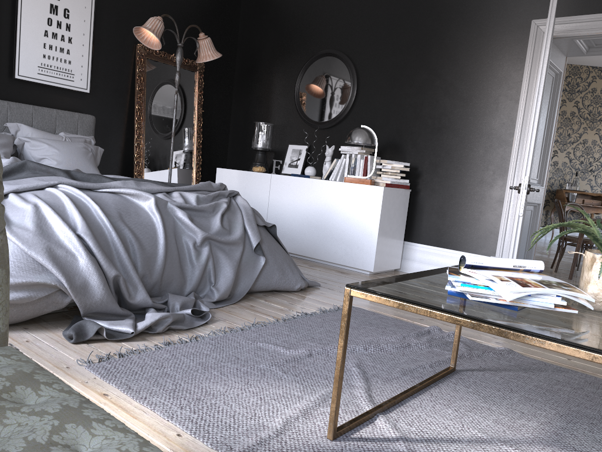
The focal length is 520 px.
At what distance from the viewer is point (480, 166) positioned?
16.7ft

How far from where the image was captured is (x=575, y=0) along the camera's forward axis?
4.54 m

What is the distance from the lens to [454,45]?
206 inches

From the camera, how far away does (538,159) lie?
5.18 meters

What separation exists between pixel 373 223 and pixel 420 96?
149 cm

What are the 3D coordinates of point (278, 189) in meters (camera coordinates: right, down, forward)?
(-0.25, -0.53, 5.87)

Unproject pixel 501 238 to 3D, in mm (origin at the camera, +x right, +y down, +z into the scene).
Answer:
(1903, 15, 4956)

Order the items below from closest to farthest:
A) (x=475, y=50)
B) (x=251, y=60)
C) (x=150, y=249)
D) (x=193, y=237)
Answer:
(x=150, y=249) → (x=193, y=237) → (x=475, y=50) → (x=251, y=60)

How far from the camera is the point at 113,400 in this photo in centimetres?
197

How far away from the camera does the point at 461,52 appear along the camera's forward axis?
5.19m

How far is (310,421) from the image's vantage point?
1959 millimetres

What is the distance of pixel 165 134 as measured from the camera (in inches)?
250

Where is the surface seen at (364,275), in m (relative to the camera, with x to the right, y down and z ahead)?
(0.63, 0.38, 5.16)

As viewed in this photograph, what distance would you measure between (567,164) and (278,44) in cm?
792

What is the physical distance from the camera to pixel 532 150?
12.6ft

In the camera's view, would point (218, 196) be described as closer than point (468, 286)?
No

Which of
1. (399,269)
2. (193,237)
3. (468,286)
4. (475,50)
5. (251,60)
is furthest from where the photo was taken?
(251,60)

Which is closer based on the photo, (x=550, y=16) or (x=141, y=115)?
(x=550, y=16)

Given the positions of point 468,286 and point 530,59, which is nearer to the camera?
point 468,286

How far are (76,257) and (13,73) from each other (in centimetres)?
320

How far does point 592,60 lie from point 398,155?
25.5 ft

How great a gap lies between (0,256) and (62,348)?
4.19ft

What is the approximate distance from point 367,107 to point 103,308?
13.3 ft
